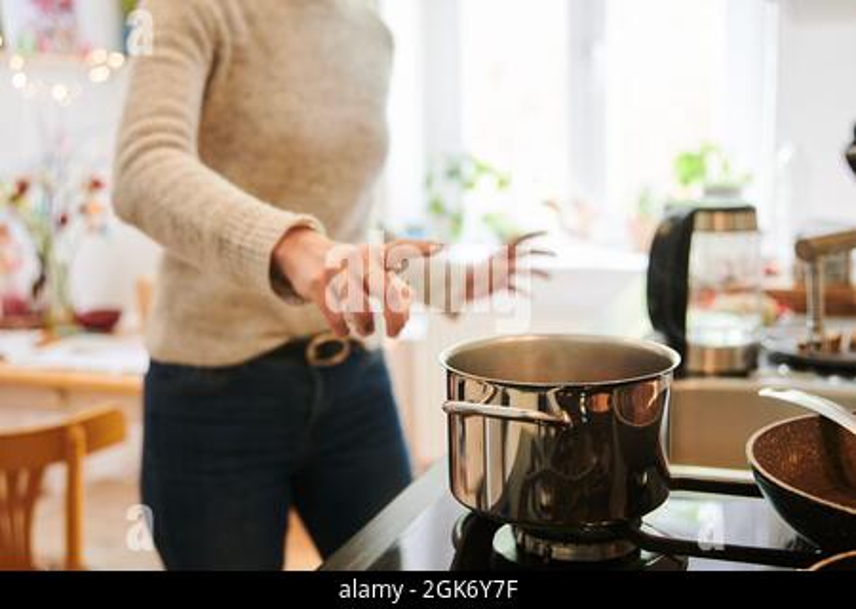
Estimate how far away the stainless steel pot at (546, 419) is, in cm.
51.4
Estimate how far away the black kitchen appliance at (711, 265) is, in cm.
106.1
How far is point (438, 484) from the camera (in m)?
0.577
